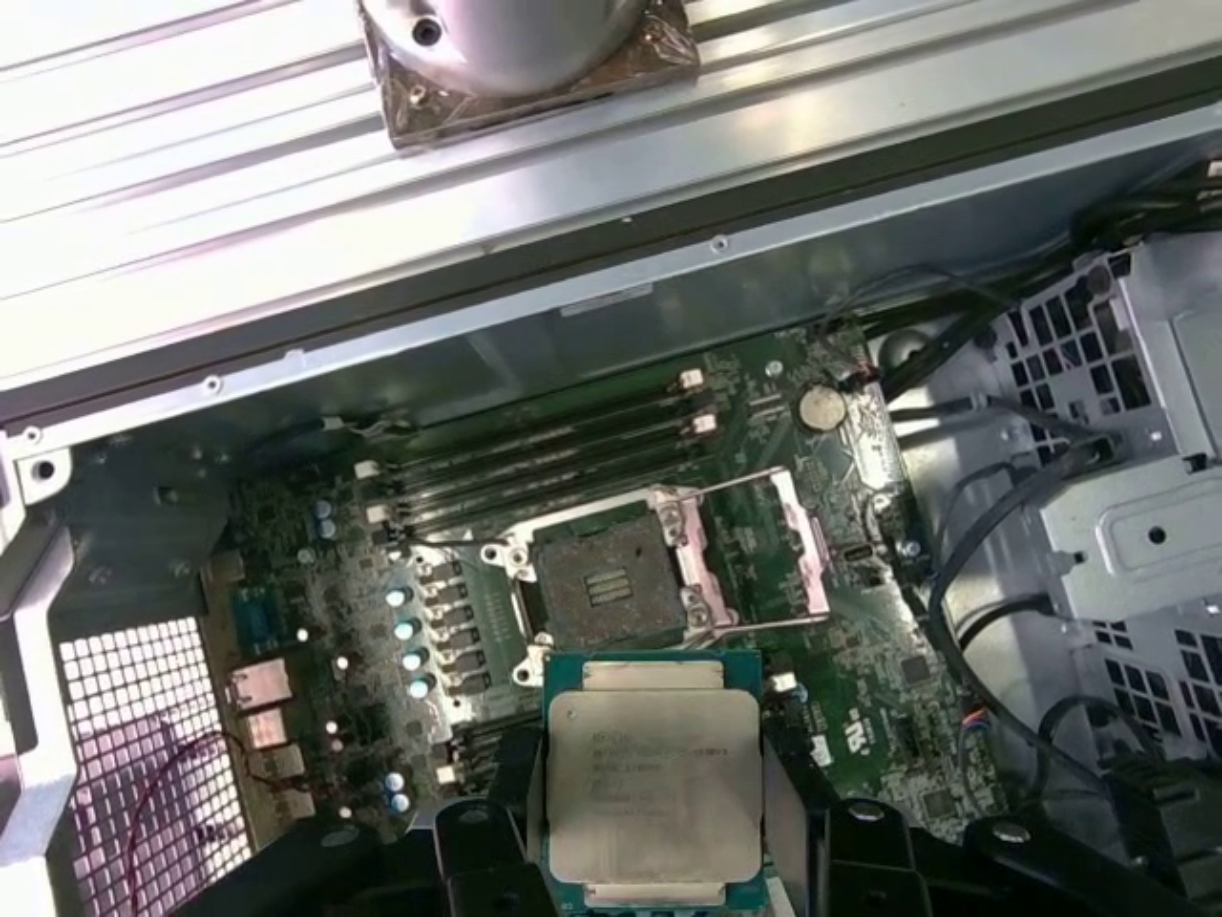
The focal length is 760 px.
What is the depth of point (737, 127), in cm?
37.4
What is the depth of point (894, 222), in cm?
20.9
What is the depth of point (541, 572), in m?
0.336
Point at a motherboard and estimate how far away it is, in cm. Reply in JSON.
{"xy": [701, 501], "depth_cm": 34.0}
